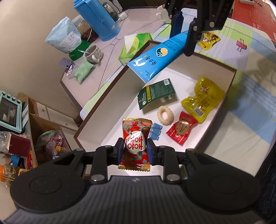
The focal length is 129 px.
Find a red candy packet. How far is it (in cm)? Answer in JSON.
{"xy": [136, 136], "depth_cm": 15.6}
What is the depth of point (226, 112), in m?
0.279
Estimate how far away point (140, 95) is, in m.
0.395
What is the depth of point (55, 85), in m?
1.151
